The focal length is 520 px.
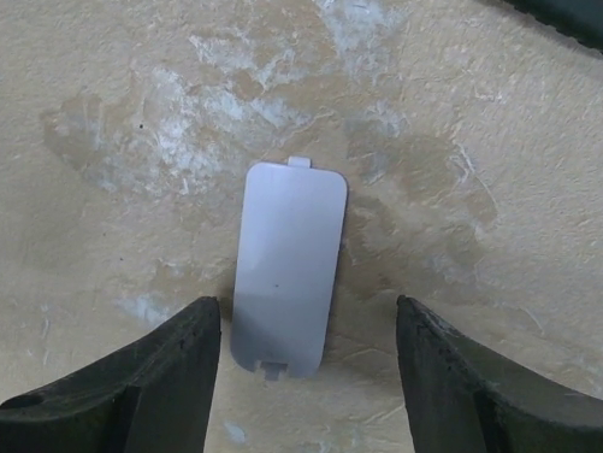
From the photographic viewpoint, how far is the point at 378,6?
128 mm

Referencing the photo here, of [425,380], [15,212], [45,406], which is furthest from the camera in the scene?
[15,212]

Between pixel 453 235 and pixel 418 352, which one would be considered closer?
pixel 418 352

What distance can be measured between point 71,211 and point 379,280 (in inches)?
3.59

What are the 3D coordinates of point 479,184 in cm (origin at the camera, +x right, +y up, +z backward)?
(4.8, 1.1, -13.9)

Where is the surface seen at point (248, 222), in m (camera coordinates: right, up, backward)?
(-0.015, 0.001, -0.146)

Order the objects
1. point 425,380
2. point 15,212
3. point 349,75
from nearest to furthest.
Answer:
point 425,380 → point 349,75 → point 15,212

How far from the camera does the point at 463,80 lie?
0.431 feet

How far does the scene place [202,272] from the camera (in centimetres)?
15.5

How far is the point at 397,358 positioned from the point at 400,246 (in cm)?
3.6

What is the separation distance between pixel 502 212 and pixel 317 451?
0.316ft

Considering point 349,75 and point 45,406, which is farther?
point 349,75

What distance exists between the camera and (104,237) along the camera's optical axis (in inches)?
6.06

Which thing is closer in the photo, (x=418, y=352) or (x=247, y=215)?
(x=418, y=352)

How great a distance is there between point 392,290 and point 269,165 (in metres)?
0.051

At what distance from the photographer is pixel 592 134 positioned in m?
0.133

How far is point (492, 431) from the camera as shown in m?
0.072

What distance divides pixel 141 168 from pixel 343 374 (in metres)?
0.085

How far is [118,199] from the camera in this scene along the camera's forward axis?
150 mm

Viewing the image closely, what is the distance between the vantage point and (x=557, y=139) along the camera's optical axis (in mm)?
134

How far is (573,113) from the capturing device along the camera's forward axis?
0.132 meters

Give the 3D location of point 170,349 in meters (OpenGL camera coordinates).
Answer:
(-0.025, -0.024, -0.101)
